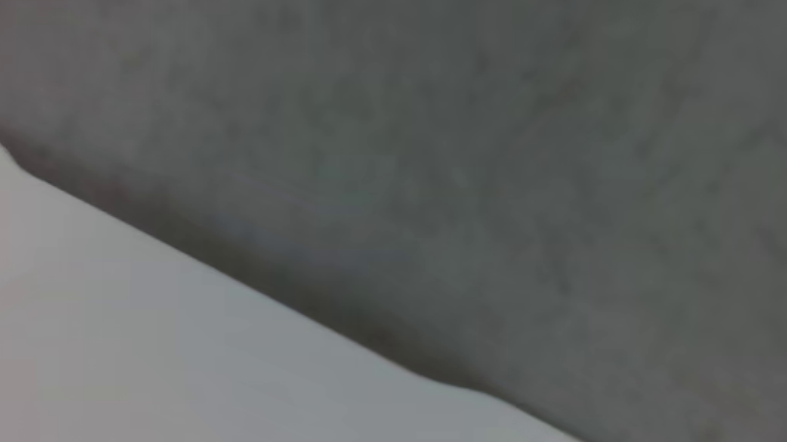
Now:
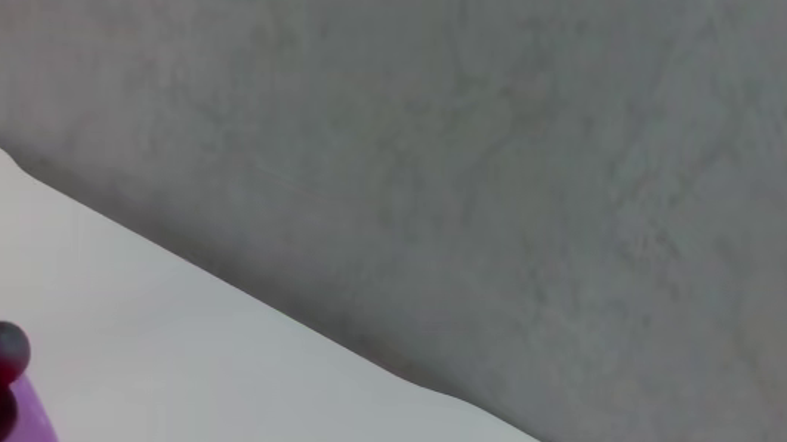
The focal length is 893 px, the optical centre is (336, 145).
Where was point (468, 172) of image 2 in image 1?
[483, 162]
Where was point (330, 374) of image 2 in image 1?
[345, 383]
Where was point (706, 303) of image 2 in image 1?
[740, 299]
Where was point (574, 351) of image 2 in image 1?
[600, 346]
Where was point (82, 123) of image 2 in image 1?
[77, 111]
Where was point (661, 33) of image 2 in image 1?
[693, 11]
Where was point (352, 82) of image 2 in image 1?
[357, 67]
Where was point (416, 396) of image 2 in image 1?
[435, 398]
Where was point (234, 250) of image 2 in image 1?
[243, 242]
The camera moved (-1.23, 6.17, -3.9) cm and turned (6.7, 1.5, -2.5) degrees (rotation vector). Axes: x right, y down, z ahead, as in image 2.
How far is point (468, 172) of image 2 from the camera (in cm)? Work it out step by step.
Match in image 1: (483, 162)
Lens distortion: small
With the camera's turn undone = (483, 162) rotated by (-6.7, -1.5, 2.5) degrees = (457, 273)
Disparity in y = 273 - 172 = 101 px
Pixels from centre = 273 - 145 = 128 px
Depth = (focal length * move down - pixels from centre * move ahead) / disparity = (893 * 6.17 - 128 * (-3.9)) / 101 = (5509.81 - (-499.2)) / 101 = 6009.01 / 101 = 59.5 cm
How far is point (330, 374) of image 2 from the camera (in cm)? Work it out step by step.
Match in image 1: (345, 383)
Lens distortion: small
With the camera's turn undone = (345, 383) rotated by (-6.7, -1.5, 2.5) degrees = (308, 499)
Disparity in y = 499 - 374 = 125 px
Pixels from centre = 499 - 145 = 354 px
Depth = (focal length * move down - pixels from centre * move ahead) / disparity = (893 * 6.17 - 354 * (-3.9)) / 125 = (5509.81 - (-1380.6)) / 125 = 6890.41 / 125 = 55.1 cm
